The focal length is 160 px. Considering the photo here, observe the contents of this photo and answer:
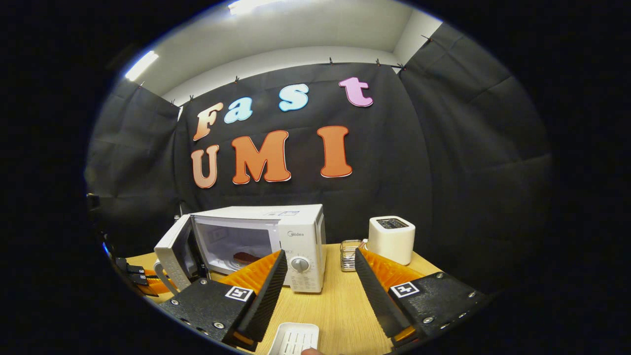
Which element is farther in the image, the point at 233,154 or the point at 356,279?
the point at 233,154

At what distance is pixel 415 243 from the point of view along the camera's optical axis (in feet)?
2.223

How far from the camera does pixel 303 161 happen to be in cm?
80.4

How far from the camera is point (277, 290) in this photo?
0.098m

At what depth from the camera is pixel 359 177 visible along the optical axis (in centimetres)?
76.9

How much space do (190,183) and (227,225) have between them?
88.0 centimetres

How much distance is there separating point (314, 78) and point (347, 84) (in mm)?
223

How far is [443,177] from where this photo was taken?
2.068ft

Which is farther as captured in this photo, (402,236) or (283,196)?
(283,196)

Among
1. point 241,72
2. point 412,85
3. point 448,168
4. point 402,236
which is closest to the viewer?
point 402,236

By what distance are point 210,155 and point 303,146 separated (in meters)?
0.642

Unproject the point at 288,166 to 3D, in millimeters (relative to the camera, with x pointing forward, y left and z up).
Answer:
(810, 151, 87)

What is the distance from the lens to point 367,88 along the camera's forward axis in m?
0.797

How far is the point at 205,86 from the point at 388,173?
1791mm

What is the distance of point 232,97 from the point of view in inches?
33.97

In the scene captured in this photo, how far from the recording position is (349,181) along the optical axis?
0.775 m

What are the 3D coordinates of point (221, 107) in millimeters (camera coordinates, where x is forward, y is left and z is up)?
(860, 687, 604)

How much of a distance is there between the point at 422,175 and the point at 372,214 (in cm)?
36.8

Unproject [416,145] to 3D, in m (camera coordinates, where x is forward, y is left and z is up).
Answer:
(0.733, -0.555, 0.228)

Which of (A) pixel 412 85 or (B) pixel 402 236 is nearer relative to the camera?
(B) pixel 402 236

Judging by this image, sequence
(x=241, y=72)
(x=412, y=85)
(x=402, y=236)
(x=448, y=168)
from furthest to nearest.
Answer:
1. (x=241, y=72)
2. (x=412, y=85)
3. (x=448, y=168)
4. (x=402, y=236)

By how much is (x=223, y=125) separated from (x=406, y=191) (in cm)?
120.0

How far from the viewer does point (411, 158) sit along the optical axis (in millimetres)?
733
